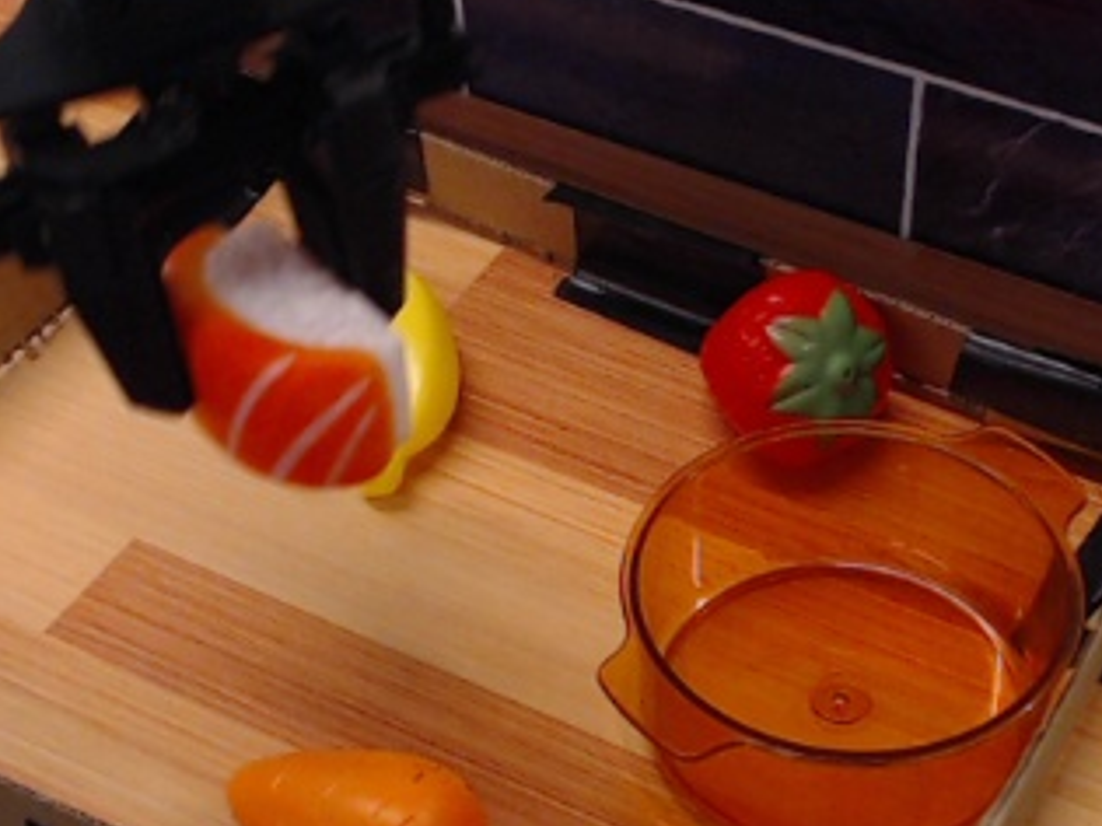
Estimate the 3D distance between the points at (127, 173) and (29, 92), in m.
0.024
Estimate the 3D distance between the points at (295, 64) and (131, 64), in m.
0.038
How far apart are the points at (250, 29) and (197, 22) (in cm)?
0.9
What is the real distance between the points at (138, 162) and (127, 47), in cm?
2.5
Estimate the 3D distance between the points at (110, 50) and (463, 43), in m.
0.066
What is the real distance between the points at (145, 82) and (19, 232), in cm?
3.4
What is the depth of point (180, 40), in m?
0.339
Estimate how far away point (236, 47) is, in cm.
34.3
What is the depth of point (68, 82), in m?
0.336
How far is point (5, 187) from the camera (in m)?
0.349
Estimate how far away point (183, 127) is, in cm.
35.7
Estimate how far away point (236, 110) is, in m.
0.359
